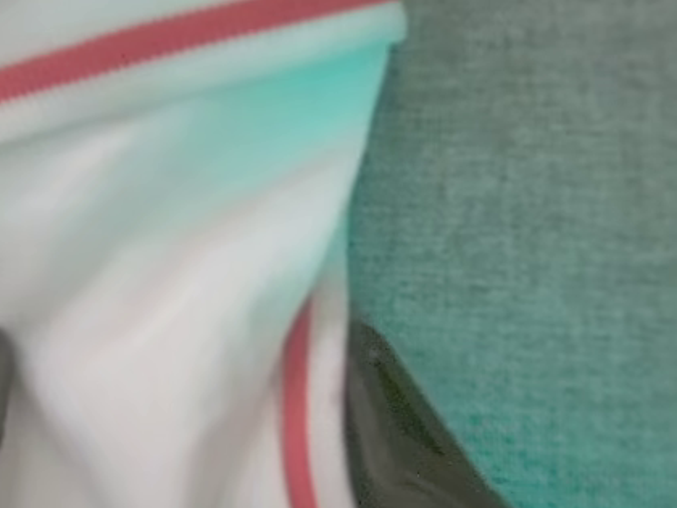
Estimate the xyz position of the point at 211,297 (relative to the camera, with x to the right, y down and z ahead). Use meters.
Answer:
(-0.015, 0.005, 0.092)

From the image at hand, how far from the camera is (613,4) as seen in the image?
109mm

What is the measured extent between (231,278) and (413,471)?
0.03 m

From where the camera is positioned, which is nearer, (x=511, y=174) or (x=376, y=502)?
(x=376, y=502)

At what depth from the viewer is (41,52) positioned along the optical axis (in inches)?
3.40

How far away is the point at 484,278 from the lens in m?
0.10

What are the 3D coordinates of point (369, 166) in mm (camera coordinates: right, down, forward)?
(3, -11, 103)

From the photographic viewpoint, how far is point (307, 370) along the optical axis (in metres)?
0.10

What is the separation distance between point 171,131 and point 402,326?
0.121 ft

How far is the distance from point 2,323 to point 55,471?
2.0 cm

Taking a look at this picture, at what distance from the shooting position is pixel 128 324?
0.09 m

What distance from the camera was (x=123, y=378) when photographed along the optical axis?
0.09m

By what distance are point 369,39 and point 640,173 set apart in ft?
0.12

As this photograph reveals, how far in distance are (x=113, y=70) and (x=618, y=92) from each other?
0.201ft

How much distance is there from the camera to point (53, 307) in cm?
9.3

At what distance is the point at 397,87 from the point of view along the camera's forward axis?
0.343 ft

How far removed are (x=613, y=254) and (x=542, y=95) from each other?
2.1 centimetres

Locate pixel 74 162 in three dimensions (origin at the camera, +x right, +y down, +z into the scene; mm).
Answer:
(-31, -11, 90)

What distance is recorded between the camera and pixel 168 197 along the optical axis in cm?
9.3
